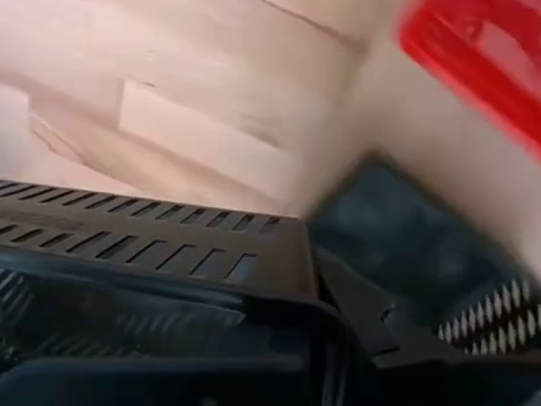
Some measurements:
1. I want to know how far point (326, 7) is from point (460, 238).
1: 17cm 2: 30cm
1
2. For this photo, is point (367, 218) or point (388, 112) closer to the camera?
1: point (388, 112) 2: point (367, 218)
1
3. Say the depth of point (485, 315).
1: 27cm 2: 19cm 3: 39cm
1
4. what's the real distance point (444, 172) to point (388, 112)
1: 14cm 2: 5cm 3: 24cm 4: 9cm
2
